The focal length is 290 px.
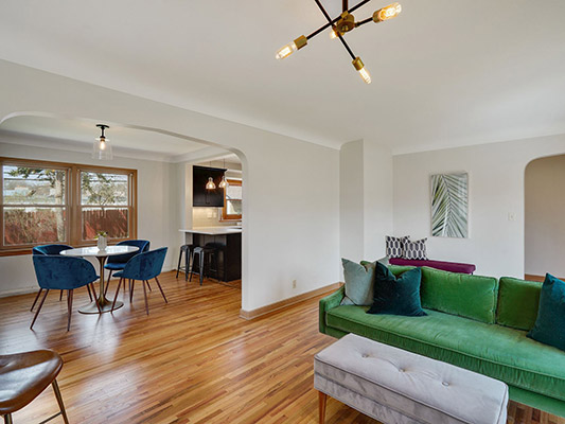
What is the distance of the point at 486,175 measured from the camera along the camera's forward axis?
4486 millimetres

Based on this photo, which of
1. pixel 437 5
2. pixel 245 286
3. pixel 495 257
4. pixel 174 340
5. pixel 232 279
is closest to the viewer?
pixel 437 5

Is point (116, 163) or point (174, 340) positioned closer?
point (174, 340)

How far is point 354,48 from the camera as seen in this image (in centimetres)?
210

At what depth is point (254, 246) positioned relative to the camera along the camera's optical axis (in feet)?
12.0

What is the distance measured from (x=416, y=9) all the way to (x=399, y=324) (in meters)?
2.16

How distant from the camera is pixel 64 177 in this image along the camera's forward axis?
5132 mm

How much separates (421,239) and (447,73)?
129 inches

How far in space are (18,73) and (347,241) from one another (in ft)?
14.6

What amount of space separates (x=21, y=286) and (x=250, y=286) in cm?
400

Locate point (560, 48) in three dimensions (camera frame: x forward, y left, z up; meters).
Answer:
(2.11, -2.05, 1.21)

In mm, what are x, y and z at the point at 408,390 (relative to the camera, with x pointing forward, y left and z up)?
(1494, -658, -931)

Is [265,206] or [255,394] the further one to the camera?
[265,206]

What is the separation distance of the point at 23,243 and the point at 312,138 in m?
5.00

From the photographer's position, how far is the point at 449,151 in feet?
15.8

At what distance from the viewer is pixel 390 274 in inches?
104

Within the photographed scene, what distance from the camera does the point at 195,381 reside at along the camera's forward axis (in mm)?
2328

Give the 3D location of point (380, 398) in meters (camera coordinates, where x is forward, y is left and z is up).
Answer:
(1.59, -0.54, -1.03)

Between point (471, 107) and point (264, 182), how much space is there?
2.61m

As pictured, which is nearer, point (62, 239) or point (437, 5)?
point (437, 5)

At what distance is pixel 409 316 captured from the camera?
7.87 feet

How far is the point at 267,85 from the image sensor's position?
8.92 feet

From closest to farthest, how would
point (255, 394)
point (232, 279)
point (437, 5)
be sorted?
1. point (437, 5)
2. point (255, 394)
3. point (232, 279)
